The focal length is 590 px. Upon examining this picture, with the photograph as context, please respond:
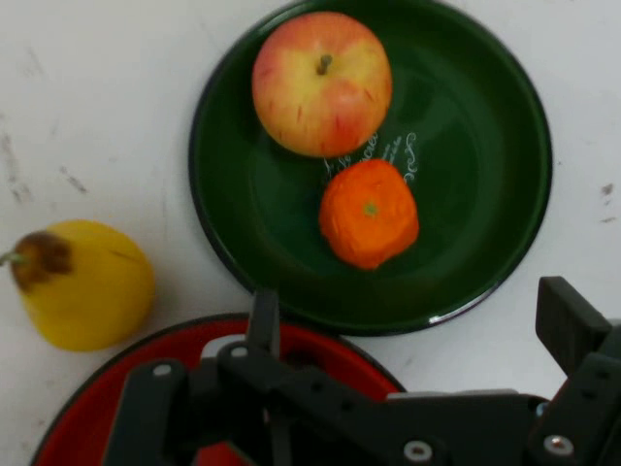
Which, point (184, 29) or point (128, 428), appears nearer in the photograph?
point (128, 428)

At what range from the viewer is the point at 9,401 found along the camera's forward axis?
1.181ft

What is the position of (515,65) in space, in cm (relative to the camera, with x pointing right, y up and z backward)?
(12.7, 10.3, -36.7)

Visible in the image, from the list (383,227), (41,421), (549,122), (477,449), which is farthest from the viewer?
(549,122)

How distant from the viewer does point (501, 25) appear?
1.337ft

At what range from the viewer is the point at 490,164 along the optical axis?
0.38 metres

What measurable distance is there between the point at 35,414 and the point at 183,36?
10.36 inches

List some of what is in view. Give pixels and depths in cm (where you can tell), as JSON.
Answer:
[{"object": "apple", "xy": [323, 83], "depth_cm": 32.3}, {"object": "red plate", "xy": [116, 387]}, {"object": "green plate", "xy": [485, 126], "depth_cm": 38.3}, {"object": "orange", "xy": [369, 214], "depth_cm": 33.1}, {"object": "yellow pear", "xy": [82, 287], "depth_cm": 30.2}]

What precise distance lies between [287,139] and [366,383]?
14.5 centimetres

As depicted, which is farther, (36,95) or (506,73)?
(36,95)

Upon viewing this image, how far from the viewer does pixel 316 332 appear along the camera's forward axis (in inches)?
13.08

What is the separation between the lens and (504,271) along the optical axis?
13.38 inches

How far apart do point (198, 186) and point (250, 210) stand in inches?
1.52

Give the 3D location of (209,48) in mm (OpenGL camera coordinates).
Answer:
(-70, 127, -407)

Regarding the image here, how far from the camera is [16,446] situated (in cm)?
35.4

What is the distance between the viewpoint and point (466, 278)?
355 mm

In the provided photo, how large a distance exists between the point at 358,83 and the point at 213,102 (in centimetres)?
9.8

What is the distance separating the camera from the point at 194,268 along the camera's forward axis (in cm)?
37.3
